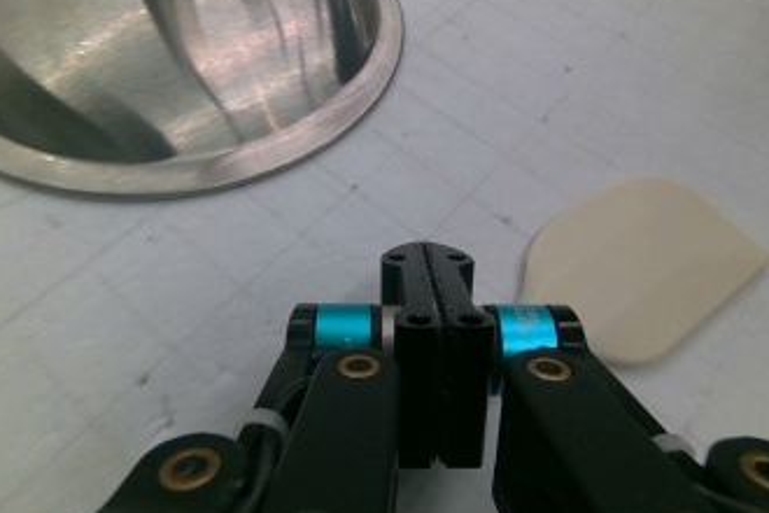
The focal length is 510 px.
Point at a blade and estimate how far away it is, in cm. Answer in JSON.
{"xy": [639, 273], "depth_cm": 12.7}
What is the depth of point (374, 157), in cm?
13.9
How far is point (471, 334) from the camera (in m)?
0.07
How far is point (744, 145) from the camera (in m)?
0.15
